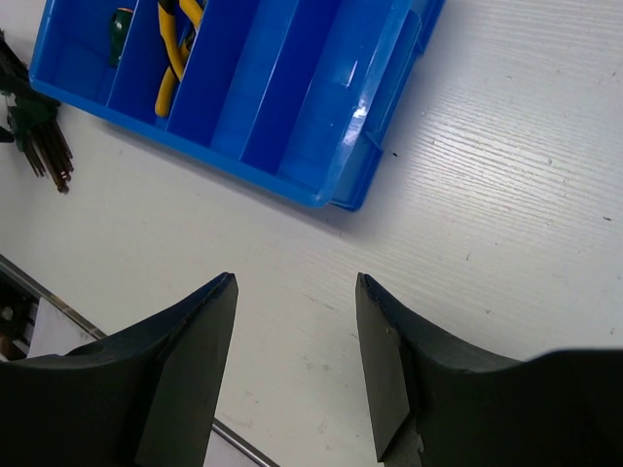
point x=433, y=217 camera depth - 29.5 cm
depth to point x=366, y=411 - 31.5 cm
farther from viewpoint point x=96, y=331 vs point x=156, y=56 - Point x=96, y=331
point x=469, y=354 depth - 7.3 cm
